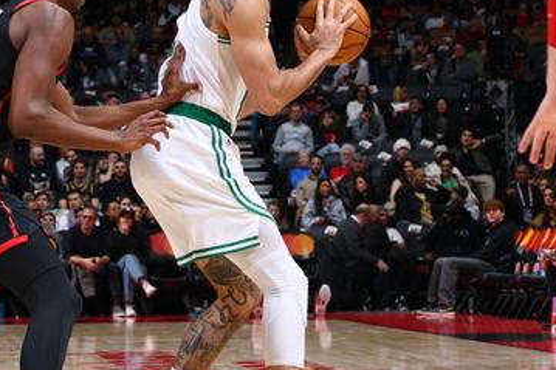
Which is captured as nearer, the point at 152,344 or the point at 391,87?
the point at 152,344

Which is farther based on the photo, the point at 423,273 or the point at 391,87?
the point at 391,87

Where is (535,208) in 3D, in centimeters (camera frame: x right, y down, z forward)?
(286, 26, 1677)

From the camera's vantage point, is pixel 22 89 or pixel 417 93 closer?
pixel 22 89

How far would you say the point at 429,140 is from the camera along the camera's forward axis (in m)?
18.3

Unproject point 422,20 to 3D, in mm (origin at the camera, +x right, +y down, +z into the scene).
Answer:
(2150, -2462, 22328)

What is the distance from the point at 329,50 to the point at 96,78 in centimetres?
1469

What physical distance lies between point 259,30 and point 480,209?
488 inches

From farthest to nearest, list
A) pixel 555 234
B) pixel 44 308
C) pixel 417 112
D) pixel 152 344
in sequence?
pixel 417 112, pixel 555 234, pixel 152 344, pixel 44 308

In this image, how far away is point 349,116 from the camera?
18.9m

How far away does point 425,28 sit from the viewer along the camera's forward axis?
21.8 meters

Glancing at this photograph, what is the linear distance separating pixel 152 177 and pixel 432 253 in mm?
11497

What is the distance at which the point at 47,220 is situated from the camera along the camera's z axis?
15225mm

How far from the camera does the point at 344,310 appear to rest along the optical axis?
16.5 m

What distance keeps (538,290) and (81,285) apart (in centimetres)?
474

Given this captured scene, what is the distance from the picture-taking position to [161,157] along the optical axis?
16.6ft

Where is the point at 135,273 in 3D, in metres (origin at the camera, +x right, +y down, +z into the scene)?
(-1.50, 0.93, 15.46)

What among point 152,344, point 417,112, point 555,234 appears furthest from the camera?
point 417,112

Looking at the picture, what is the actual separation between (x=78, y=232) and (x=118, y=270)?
23.1 inches

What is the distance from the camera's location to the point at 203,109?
16.9 ft

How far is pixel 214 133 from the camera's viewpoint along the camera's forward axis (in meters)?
5.13

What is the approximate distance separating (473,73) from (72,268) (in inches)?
266

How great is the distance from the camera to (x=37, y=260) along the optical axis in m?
4.52
